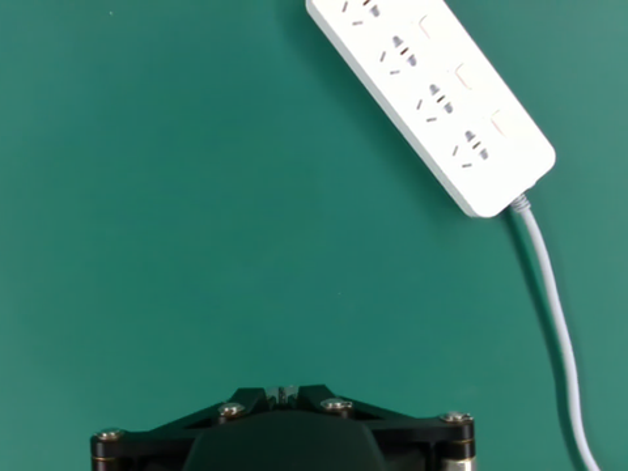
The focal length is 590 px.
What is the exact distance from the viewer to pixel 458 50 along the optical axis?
0.427 meters

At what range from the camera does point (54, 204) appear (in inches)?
16.61

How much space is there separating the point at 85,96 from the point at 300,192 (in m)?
0.169

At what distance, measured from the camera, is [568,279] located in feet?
1.582

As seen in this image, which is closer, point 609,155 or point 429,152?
point 429,152

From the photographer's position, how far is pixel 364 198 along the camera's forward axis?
453 mm

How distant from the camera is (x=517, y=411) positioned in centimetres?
48.5

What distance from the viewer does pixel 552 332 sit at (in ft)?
1.586

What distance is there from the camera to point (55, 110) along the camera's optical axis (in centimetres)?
41.7

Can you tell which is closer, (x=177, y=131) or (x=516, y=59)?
(x=177, y=131)

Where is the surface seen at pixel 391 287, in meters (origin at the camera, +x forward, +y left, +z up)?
(0.462, -0.061, -0.040)

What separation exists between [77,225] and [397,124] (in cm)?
24.6

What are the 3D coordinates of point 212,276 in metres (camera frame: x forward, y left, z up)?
(0.442, 0.076, -0.031)

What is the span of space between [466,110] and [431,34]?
59 millimetres

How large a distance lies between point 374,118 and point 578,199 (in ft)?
0.576

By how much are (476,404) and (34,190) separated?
377 millimetres

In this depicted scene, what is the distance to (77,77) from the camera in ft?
1.369

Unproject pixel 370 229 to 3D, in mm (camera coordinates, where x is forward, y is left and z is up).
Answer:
(456, -44, 5)

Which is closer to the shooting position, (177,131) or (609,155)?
(177,131)

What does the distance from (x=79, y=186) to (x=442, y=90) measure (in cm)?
27.1

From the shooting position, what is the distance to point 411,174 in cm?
45.7
